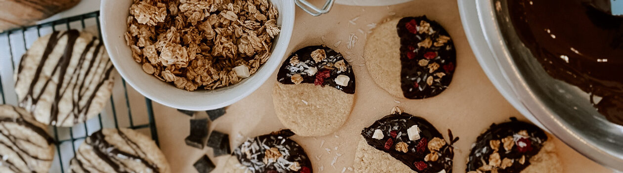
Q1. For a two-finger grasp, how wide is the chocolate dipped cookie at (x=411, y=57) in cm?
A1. 6.5 cm.

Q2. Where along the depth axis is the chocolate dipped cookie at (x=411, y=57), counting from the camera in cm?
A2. 35.4 cm.

